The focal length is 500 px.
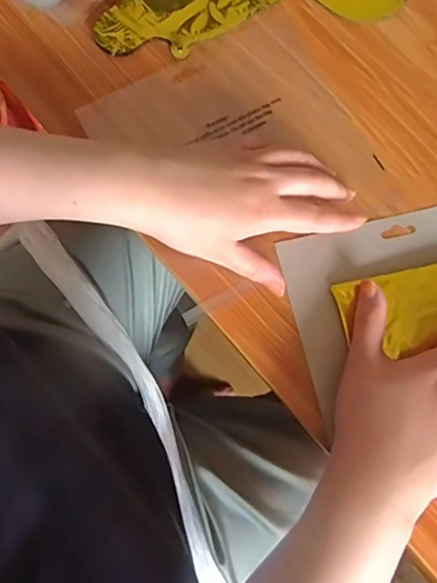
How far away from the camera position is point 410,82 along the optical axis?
1.341 feet

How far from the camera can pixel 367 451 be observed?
1.106 ft

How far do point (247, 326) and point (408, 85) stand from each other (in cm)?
24.4

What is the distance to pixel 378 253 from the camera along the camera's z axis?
39.0 cm

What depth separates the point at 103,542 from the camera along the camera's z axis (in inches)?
10.71

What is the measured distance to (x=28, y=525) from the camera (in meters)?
0.247

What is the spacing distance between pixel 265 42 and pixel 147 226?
200 mm

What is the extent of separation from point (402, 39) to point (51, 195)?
1.059 feet

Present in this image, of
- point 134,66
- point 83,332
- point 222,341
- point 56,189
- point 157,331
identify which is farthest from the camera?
point 222,341

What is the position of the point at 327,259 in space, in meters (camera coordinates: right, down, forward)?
(0.082, -0.027, 0.386)

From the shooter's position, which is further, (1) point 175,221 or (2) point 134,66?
(2) point 134,66

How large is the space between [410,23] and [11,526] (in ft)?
1.491

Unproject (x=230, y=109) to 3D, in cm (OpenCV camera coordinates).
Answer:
(1.0, -15.0, 39.0)

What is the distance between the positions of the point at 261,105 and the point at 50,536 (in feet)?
1.054

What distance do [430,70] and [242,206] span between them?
227 mm

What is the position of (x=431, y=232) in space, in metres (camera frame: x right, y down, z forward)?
(0.164, -0.049, 0.395)

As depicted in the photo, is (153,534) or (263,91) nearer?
(153,534)

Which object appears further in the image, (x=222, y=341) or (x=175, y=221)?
(x=222, y=341)

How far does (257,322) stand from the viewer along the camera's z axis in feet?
1.225

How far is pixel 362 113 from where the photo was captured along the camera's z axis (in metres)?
0.402

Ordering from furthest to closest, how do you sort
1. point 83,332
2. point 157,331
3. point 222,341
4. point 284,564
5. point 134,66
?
point 222,341 → point 157,331 → point 83,332 → point 134,66 → point 284,564

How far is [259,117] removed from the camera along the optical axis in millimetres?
393

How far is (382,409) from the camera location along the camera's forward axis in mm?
341
